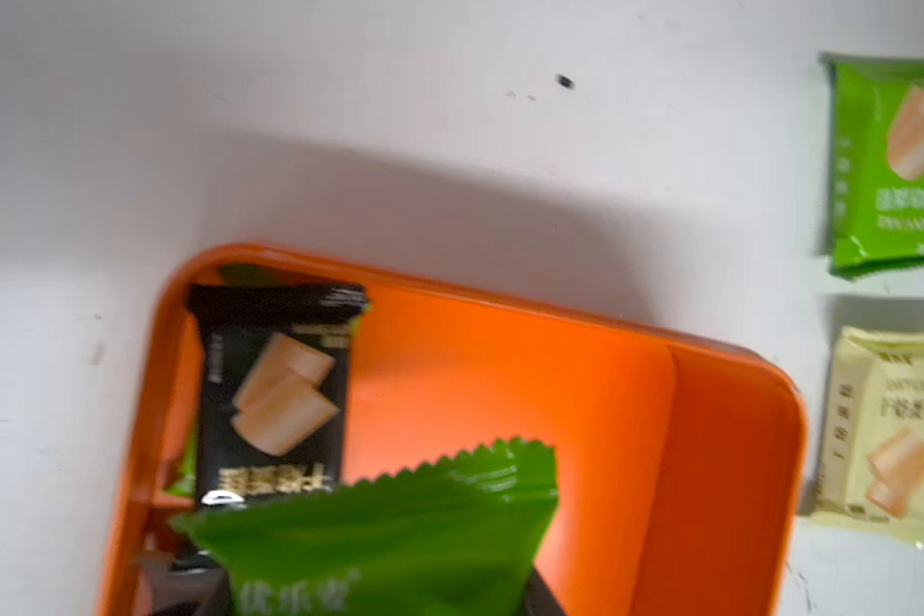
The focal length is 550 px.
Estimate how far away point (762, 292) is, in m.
0.218
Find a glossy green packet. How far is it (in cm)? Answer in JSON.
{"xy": [895, 98], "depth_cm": 20.4}
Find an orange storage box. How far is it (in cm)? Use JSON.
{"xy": [671, 419], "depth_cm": 21.2}
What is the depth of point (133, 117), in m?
0.182
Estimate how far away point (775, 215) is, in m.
0.217
